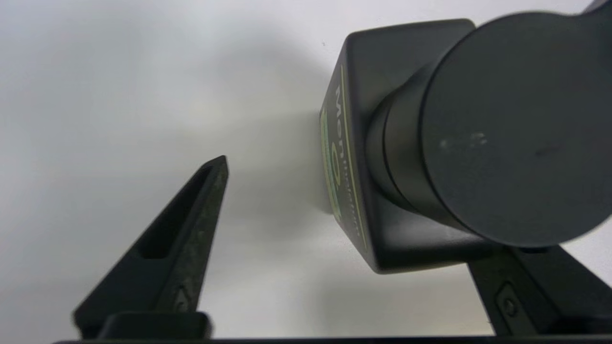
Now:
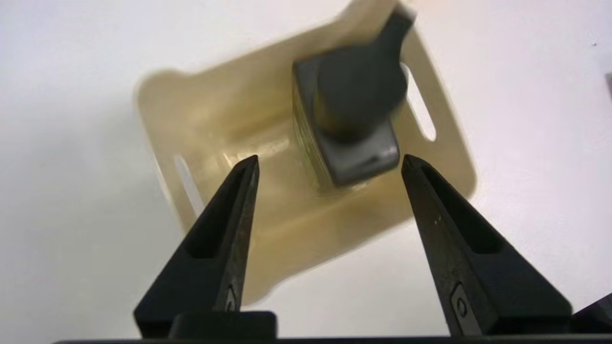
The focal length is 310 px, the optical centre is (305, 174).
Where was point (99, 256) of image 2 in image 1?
out of view
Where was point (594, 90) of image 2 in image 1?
out of view
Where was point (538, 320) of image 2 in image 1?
on the gripper
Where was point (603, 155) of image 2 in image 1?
out of view
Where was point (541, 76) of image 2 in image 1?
out of view
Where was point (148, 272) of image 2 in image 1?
out of view
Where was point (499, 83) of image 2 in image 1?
out of view
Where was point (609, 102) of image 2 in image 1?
out of view
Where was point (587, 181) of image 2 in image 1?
out of view
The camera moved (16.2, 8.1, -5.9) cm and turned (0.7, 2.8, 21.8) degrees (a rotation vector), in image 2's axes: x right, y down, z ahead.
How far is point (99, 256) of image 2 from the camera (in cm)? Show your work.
In image 1: out of view, so can't triangulate
Depth by eye ≈ 23.5 cm
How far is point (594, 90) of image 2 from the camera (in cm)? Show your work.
In image 1: out of view, so can't triangulate
Depth by eye ≈ 26.7 cm
